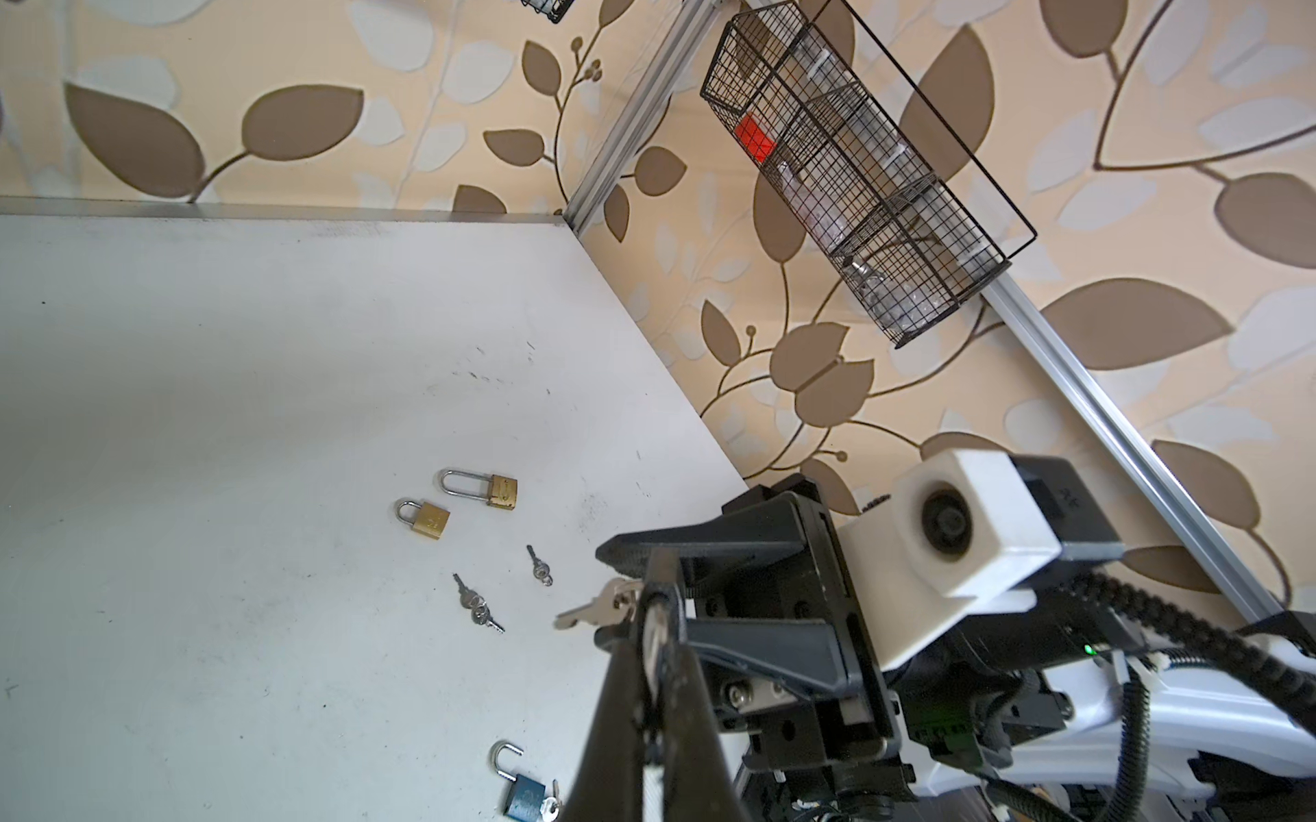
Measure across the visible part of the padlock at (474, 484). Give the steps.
Physical size ≈ 7.5 cm
Edge pixels: (438, 476), (516, 495)
Apparent size = sqrt((516 - 438)^2 + (495 - 476)^2) = 80 px
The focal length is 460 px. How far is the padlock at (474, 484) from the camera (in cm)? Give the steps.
Depth = focal length * physical size / apparent size = 460 * 7.5 / 80 = 43.1 cm
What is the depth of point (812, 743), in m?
0.168
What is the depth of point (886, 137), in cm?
54.2
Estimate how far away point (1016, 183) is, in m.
0.513
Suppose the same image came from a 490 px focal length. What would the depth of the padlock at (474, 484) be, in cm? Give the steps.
Depth = focal length * physical size / apparent size = 490 * 7.5 / 80 = 45.9 cm
